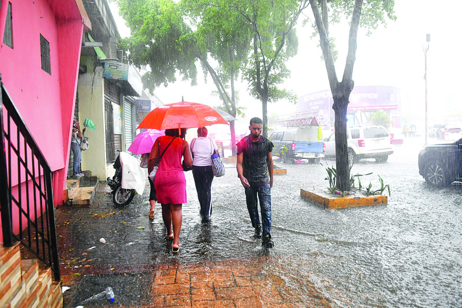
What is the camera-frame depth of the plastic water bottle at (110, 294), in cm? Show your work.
Edge pixels: (108, 286), (112, 302)
Actual size across the line of sight ≈ 15.5 cm
Apparent size = sqrt((112 - 108)^2 + (302 - 286)^2) = 16 px
Focal length ≈ 330 px
Distance = focal length * actual size / apparent size = 330 * 15.5 / 16 = 319.7 cm
